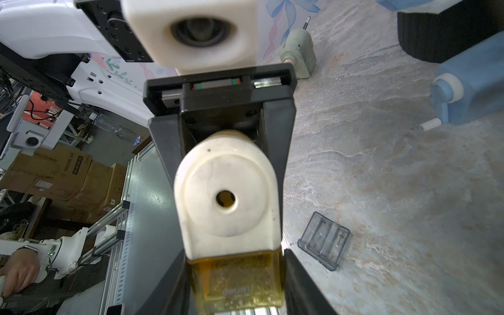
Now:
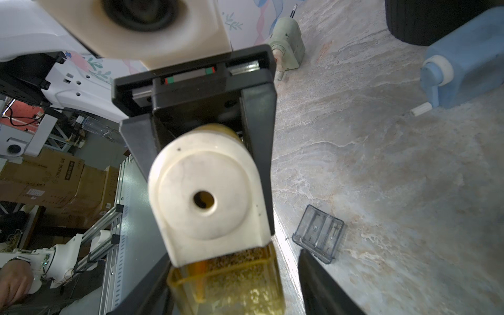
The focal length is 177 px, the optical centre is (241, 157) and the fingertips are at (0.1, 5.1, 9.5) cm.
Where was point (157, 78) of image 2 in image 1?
[186, 84]
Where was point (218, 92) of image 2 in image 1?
[242, 102]
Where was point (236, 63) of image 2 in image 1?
[259, 77]
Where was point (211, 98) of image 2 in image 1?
[235, 107]
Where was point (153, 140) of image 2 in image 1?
[178, 139]
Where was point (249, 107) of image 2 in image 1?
[269, 119]
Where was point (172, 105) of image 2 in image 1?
[199, 110]
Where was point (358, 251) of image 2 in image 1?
[363, 261]
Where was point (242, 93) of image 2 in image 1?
[264, 105]
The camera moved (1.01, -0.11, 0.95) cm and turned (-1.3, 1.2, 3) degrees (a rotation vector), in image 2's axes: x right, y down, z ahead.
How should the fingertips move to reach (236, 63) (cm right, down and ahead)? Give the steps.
Match in image 1: (259, 77)
Lens distortion: small
Corrected for the turn = (259, 77) rotated by (1.3, -1.2, -3) degrees = (251, 72)
Disparity in x = 251 - 236 = 15 px
Pixels from centre = 251 - 241 = 10 px
Depth = (focal length * move right - pixels from centre * move ahead) / disparity = (177 * 1.01 - 10 * 0.95) / 15 = (178.77 - 9.5) / 15 = 169.27 / 15 = 11.3 cm
Right of the camera ≈ -0.3 cm
Down from the camera ≈ -5.6 cm
From the fingertips = (right, down, depth) - fingertips = (-0.3, -5.6, 11.3) - (0.1, 5.1, 9.5) = (-0.4, -10.7, 1.8) cm
Between the fingers? no
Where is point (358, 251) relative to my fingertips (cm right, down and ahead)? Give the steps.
Match in image 1: (363, 261)
Lens distortion: small
Corrected for the turn = (363, 261) rotated by (1.3, -1.2, -3) degrees = (361, 248)
Disparity in x = 361 - 358 = 3 px, too small to triangulate
Depth ≈ 24.4 cm
Right of the camera ≈ 16.3 cm
Down from the camera ≈ 12.2 cm
From the fingertips = (right, down, depth) - fingertips = (16.3, 12.2, 24.4) - (0.1, 5.1, 9.5) = (16.2, 7.1, 14.9) cm
Between the fingers? no
